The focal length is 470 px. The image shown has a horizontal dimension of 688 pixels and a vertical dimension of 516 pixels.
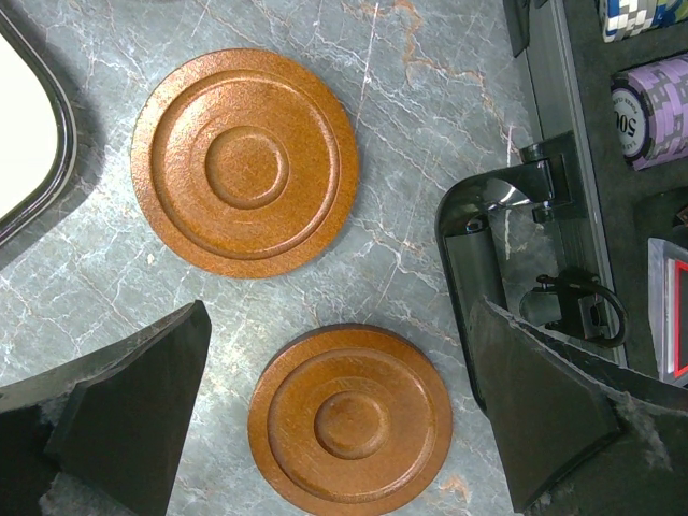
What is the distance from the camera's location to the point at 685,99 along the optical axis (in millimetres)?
168

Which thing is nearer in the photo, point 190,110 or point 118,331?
point 190,110

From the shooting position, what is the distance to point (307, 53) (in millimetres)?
228

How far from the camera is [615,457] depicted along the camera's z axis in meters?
0.072

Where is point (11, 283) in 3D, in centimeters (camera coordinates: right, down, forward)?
(-17.5, 1.3, 24.2)

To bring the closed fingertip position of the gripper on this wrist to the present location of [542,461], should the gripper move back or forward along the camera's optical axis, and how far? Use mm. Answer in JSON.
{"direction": "back", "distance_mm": 52}

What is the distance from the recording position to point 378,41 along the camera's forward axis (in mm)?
228

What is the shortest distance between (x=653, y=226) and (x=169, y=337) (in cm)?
20.2

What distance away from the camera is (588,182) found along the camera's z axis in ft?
0.619

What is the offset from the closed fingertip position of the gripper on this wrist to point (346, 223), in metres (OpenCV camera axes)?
(0.003, -0.035, 0.091)

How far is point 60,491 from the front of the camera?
71mm

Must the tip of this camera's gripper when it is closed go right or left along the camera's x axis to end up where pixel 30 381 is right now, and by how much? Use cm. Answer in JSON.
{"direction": "left", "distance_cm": 5.5}

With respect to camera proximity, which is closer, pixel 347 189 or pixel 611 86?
pixel 611 86

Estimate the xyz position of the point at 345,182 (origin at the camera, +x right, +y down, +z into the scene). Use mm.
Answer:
(1, -37, 228)

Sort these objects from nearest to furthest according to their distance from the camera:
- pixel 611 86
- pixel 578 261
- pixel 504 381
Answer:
pixel 504 381 < pixel 611 86 < pixel 578 261

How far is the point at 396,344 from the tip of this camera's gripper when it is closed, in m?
0.100

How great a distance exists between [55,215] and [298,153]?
13.0 centimetres

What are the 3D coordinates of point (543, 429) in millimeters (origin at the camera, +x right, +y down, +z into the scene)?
(42, 36, 97)

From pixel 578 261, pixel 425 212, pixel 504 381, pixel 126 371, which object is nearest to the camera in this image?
pixel 126 371

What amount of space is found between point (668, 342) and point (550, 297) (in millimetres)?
51

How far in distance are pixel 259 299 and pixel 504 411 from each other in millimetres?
155

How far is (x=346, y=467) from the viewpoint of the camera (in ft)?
0.830

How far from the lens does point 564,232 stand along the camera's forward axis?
218 mm

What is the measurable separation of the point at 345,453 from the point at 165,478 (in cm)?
15.8

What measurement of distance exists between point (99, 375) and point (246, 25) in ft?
0.638

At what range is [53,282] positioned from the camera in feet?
0.796
